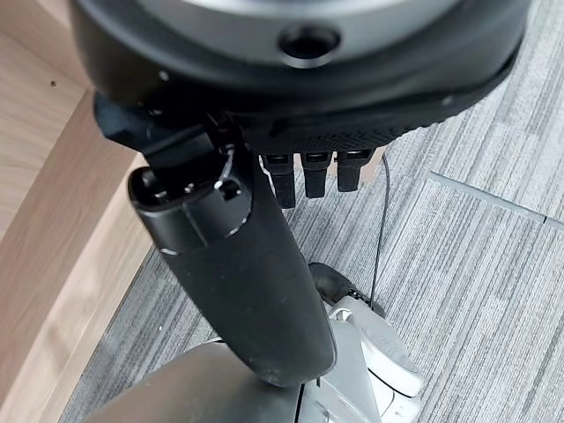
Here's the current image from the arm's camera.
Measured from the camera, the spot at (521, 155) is 52.7cm away.
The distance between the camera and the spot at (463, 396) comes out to 49.7cm.
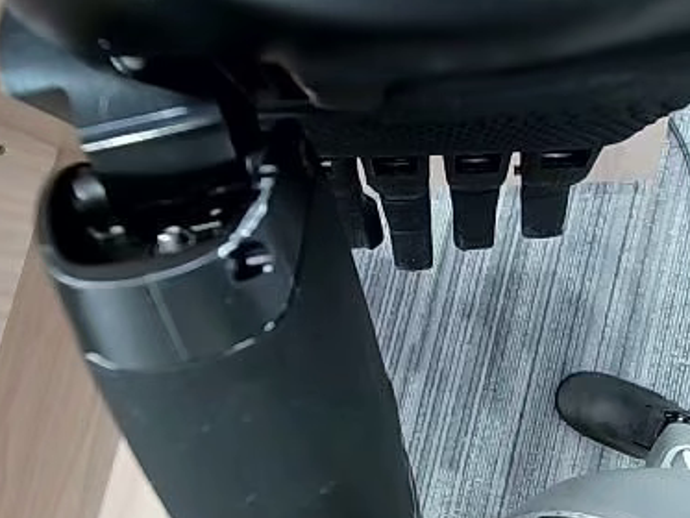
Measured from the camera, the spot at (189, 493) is 7.7cm away.
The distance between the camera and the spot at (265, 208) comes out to 6.3cm.
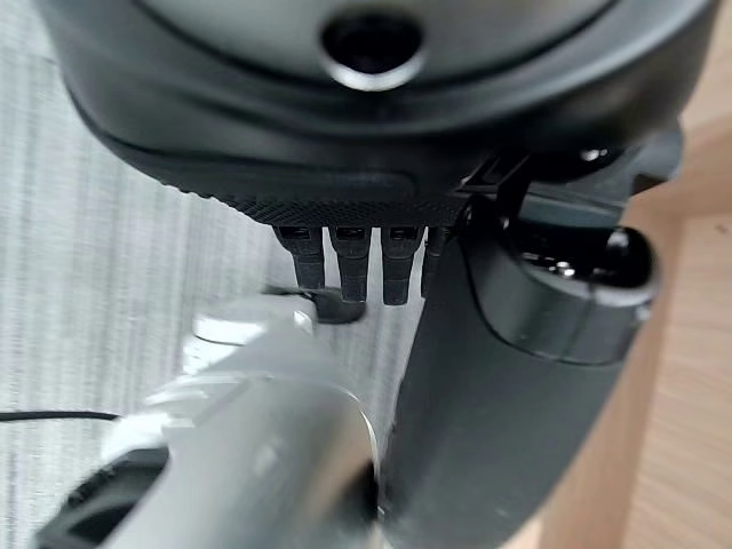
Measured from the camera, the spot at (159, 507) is 8.0cm away.
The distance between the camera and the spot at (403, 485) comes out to 7.3cm.
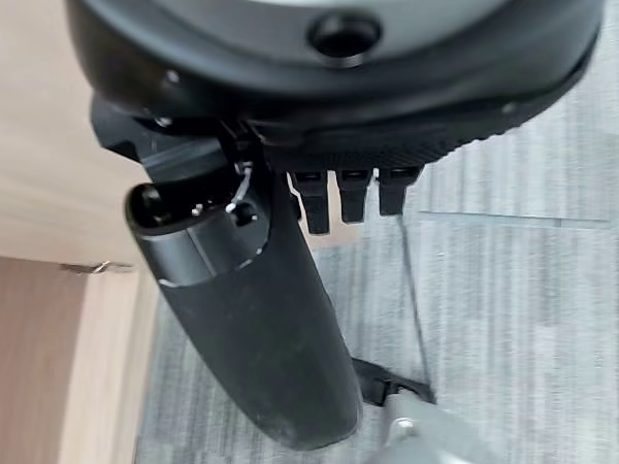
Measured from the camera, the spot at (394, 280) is 54.8cm away.
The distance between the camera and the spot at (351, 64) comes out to 4.6cm.
